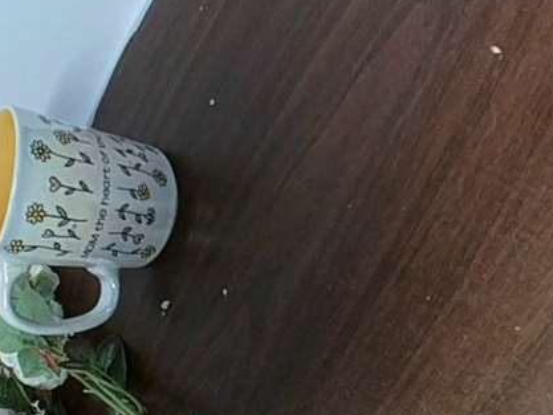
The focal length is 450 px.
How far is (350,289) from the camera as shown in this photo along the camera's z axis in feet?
0.71

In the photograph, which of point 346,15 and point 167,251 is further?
point 167,251

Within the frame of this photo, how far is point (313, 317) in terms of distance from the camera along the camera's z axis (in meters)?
0.23

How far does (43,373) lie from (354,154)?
0.30m

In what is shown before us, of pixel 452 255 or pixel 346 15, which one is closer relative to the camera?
pixel 452 255

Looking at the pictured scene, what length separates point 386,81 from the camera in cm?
22.0

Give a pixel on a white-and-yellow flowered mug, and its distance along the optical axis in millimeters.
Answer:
[70,206], 220 millimeters

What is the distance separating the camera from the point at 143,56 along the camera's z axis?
0.34 meters

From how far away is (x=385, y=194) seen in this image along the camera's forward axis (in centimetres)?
21.3

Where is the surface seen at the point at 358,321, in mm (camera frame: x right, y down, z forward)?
(40, 56, 212)

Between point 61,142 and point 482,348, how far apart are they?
23.2cm

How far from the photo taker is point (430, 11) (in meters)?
0.21

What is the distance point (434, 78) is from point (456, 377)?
144 mm

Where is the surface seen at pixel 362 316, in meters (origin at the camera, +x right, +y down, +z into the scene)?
(0.042, 0.054, 0.212)

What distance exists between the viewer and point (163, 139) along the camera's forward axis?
0.31 m

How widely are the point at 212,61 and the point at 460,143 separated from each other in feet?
0.59

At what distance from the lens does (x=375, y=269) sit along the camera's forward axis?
8.30 inches

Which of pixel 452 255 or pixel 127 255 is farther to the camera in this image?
pixel 127 255
